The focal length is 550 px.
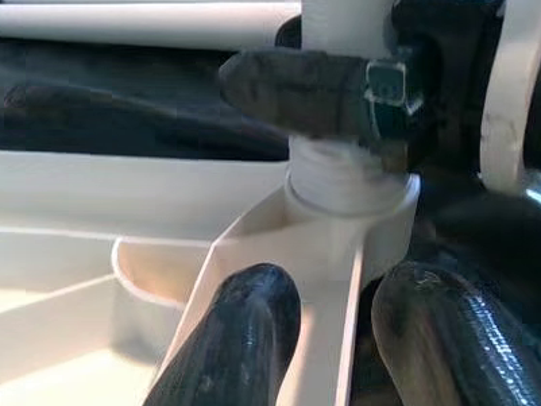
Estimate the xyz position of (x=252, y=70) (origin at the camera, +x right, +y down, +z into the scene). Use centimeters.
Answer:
(-0.5, -4.3, 18.1)

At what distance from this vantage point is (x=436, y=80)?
0.507 ft

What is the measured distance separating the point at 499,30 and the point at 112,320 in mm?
158

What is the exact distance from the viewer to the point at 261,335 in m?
0.074

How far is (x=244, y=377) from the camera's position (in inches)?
2.57

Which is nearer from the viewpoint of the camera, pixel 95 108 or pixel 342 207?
pixel 342 207

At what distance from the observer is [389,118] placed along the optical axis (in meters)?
0.151

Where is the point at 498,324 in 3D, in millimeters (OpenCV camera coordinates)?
(30, 16, 71)

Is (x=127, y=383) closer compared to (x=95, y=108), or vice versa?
(x=127, y=383)

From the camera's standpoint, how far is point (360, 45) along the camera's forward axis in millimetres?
175

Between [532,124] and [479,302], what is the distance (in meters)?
0.081

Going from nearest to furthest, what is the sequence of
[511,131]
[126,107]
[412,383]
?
[412,383]
[511,131]
[126,107]

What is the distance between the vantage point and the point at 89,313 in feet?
0.653

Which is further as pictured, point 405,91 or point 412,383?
point 405,91

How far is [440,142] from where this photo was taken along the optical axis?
166mm

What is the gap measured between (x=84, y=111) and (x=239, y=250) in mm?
231

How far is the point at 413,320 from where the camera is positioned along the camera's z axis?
81 mm

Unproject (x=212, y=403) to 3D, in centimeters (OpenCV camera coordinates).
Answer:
(-0.7, 2.3, 6.1)

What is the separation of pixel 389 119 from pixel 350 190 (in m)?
0.055

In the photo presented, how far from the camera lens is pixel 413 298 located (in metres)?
0.083

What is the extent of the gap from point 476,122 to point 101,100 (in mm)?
301

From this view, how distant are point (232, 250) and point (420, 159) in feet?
0.250

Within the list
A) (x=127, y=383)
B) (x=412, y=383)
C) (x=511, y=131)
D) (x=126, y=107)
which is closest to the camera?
(x=412, y=383)
